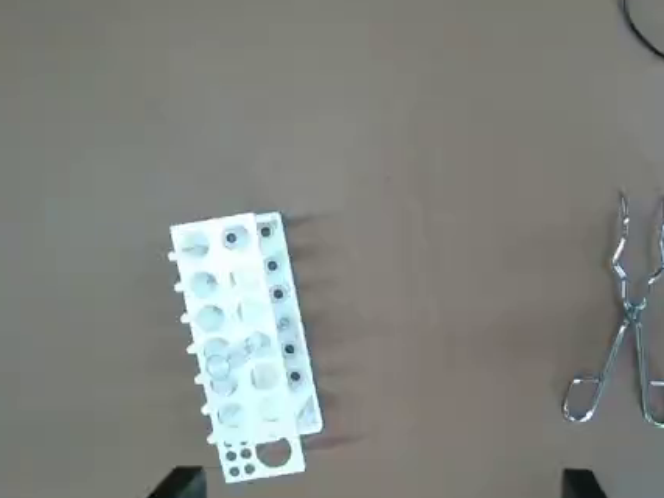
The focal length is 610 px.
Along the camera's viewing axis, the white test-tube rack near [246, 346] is 49.7 cm out.
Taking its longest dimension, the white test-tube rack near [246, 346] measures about 22.1 cm.
